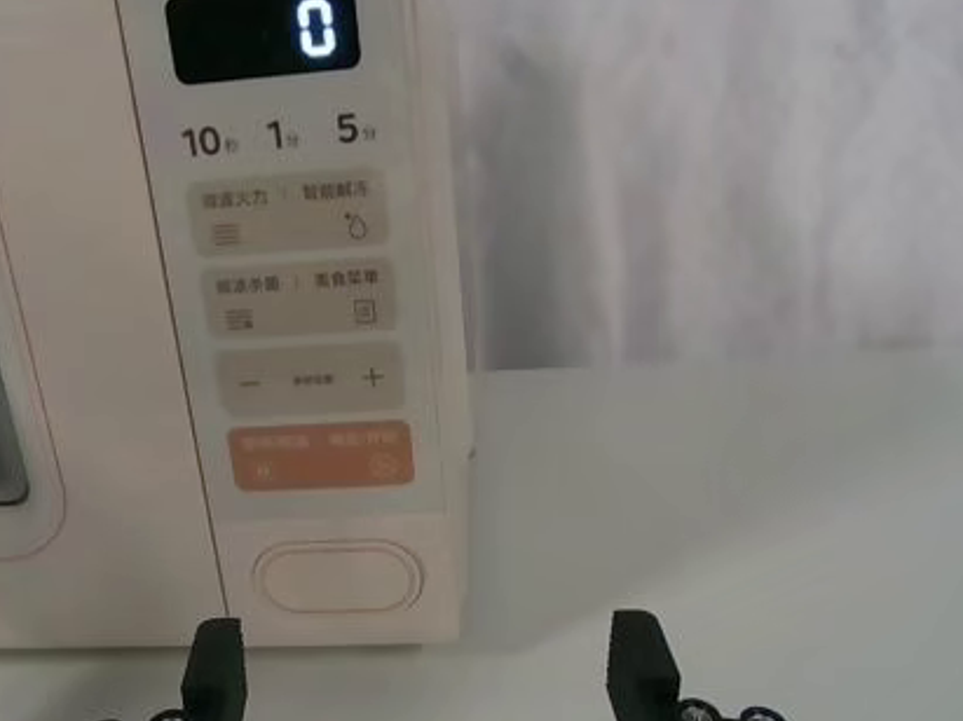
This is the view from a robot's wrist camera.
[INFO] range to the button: 313 mm.
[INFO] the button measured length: 58 mm.
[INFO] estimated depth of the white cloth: 591 mm.
